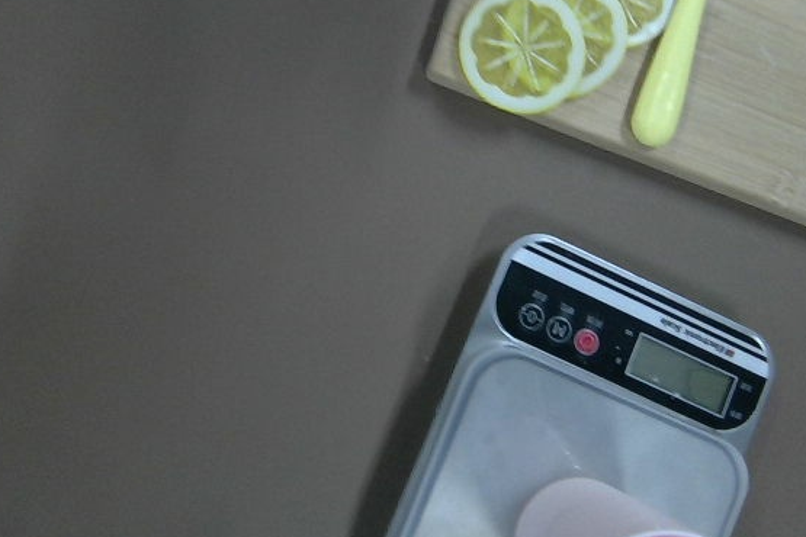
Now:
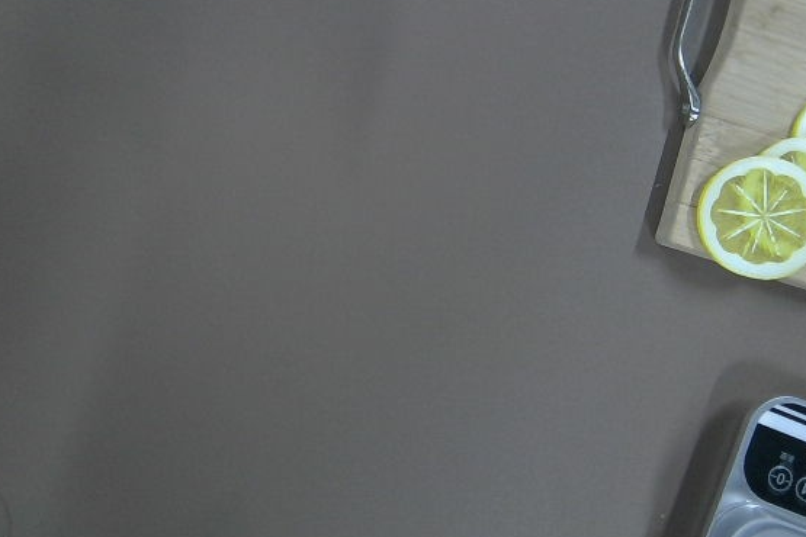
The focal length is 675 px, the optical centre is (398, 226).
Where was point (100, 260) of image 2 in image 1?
out of view
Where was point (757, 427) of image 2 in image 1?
[511, 264]
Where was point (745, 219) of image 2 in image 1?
[505, 50]
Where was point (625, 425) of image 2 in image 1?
[386, 266]
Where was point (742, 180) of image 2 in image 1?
[504, 10]
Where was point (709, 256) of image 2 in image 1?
[470, 88]
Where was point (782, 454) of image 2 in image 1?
[534, 293]
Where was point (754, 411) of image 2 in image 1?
[508, 247]
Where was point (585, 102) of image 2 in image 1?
out of view
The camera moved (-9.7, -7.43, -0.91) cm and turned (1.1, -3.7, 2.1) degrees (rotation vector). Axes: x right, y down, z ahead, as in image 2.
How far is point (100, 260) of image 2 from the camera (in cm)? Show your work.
Match in image 1: out of view, so can't triangulate
Depth ≈ 32.8 cm
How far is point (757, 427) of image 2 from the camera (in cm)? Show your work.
Match in image 1: (511, 264)
Lens distortion: small
With the camera's turn undone = (511, 264) rotated by (-1.1, 3.7, -2.1) degrees = (558, 273)
Shift in x = 558 − 757 = -199 px
Pixels from centre = 558 − 398 = 160 px
Depth = (focal length × move right − pixels from centre × move ahead) / shift = (675 × (-9.7) − 160 × (-0.91)) / (-199) = (-6547.5 − (-145.6)) / (-199) = -6401.9 / (-199) = 32.2 cm
